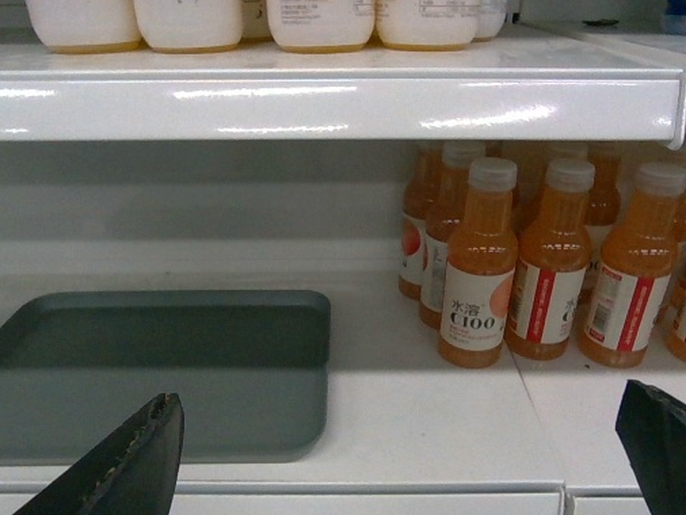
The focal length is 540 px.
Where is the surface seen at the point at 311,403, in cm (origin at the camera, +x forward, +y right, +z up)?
(47.2, -2.9, -12.9)

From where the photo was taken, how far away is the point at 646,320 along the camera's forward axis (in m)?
0.497

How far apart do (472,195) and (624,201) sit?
157mm

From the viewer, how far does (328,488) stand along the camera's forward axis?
1.305 ft

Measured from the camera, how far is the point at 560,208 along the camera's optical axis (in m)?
0.476

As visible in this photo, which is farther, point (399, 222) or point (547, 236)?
point (399, 222)

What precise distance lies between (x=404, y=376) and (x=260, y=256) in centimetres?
25.9

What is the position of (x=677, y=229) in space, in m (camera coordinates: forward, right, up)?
(0.495, 0.307, 0.025)

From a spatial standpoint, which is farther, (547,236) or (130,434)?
(547,236)

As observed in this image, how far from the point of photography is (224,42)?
0.334 metres

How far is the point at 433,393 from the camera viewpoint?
0.490 meters

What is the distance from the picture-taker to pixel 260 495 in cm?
39.5

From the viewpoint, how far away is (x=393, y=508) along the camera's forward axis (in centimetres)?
39.2

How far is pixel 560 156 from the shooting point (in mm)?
512

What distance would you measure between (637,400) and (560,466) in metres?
0.368

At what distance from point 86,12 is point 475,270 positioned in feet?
1.154

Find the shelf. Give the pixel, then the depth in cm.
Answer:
(449,409), 47.1 cm

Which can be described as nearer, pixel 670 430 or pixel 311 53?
pixel 670 430

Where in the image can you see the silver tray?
(136, 369)
